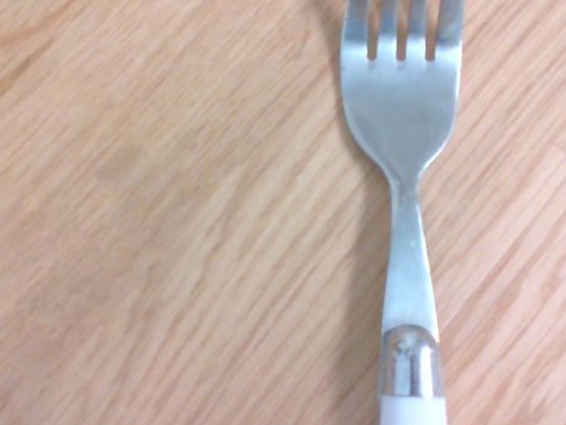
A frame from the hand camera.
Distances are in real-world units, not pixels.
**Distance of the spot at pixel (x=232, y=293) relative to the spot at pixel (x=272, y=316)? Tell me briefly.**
roughly 1.0 centimeters

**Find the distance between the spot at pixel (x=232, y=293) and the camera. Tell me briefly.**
Roughly 16.5 centimeters.

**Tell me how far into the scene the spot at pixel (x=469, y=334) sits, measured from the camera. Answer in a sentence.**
It's roughly 16.7 centimeters from the lens.

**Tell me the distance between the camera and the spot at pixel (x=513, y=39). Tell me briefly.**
Roughly 18.0 centimeters from the viewpoint.

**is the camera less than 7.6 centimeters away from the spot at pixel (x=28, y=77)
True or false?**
false

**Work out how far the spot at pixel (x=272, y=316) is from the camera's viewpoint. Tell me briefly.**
Maybe 16.5 centimeters.

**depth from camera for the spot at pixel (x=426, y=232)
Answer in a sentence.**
The spot at pixel (x=426, y=232) sits about 17.0 centimeters away.

